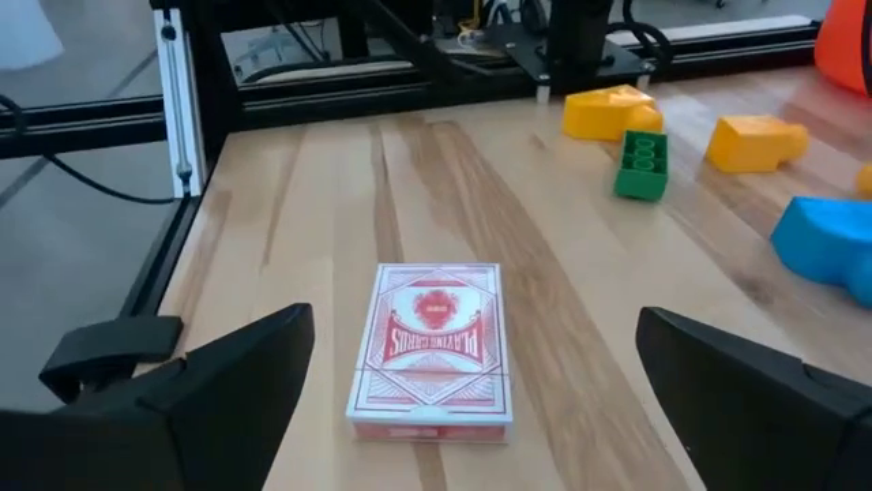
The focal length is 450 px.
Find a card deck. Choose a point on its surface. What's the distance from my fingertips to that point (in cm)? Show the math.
Where the fingertips would meet: at (478, 322), depth ~ 10.9 cm
Card deck: at (433, 352), depth ~ 20.0 cm
Ahead = object depth - fingertip depth = 20.0 - 10.9 = 9.1 cm
Right of the fingertips ~ -1.1 cm
Down from the fingertips ~ 2.9 cm
Distance = sqrt(ahead**2 + right**2 + down**2) = sqrt(9.1**2 + (-1.1)**2 + 2.9**2) = 9.6 cm
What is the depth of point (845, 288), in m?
0.24
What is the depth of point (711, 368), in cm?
8.2
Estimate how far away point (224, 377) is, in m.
0.07
